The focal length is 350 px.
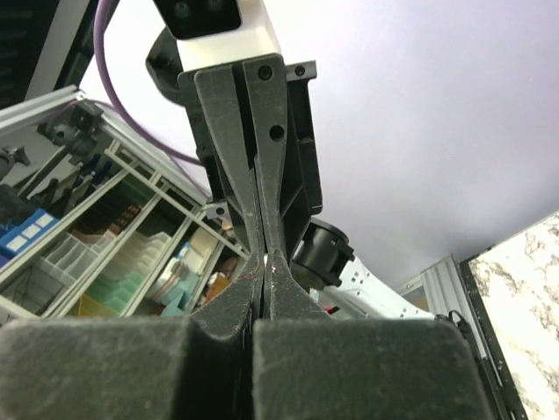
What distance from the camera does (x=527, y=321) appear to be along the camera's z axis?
603 mm

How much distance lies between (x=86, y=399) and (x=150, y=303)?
2.509 meters

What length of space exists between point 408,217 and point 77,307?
187.0cm

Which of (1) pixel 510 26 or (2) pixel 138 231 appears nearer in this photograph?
(1) pixel 510 26

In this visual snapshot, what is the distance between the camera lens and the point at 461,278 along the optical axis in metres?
0.793

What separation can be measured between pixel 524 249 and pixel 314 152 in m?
0.695

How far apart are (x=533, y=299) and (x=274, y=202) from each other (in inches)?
26.26

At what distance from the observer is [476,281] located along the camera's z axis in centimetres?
74.6

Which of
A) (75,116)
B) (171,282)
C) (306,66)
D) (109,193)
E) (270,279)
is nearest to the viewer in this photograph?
(270,279)

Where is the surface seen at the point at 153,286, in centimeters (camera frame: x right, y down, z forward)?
(-83.1, 50.4, 227.2)

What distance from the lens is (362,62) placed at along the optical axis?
25.40 inches

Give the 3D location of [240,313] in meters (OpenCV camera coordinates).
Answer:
(-0.009, 0.024, 0.081)

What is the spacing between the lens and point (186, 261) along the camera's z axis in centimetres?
250.5

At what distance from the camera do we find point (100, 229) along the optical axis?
233.3cm

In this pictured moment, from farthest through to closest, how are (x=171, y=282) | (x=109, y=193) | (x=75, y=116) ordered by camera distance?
(x=109, y=193), (x=171, y=282), (x=75, y=116)

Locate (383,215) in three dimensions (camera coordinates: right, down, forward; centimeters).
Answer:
(24.9, 1.3, 82.4)

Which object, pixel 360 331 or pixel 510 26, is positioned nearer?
pixel 360 331

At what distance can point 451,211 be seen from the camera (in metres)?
0.786

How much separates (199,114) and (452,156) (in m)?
0.654

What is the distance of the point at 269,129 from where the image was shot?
18.4cm

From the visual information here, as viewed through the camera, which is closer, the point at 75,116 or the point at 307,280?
the point at 307,280

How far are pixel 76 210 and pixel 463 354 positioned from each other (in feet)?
8.309

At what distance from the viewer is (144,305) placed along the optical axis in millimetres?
2281
